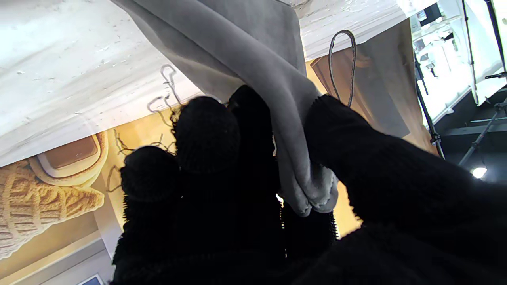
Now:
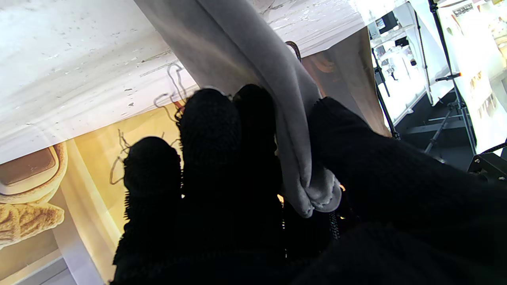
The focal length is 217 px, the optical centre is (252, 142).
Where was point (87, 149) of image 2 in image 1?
[125, 138]
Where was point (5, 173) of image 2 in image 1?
[54, 158]
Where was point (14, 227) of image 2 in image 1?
[61, 208]
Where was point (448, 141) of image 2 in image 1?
[492, 146]
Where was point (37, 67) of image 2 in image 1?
[89, 59]
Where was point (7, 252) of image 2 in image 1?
[55, 229]
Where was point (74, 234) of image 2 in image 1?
[112, 217]
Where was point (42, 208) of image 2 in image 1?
[85, 192]
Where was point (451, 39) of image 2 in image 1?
[506, 31]
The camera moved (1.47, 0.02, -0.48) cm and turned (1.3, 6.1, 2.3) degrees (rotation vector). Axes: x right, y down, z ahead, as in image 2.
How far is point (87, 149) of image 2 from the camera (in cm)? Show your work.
Same point in image 1: (125, 138)
Lens distortion: small
Corrected for the turn = (125, 138) rotated by (-1.3, -6.1, -2.3) degrees = (92, 149)
Parallax in x = 92 - 87 = 5 px, too small to triangulate
Depth by eye ≈ 45.3 cm
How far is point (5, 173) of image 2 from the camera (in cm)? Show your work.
Same point in image 1: (54, 158)
Lens distortion: too large to triangulate
Depth by eye ≈ 38.7 cm
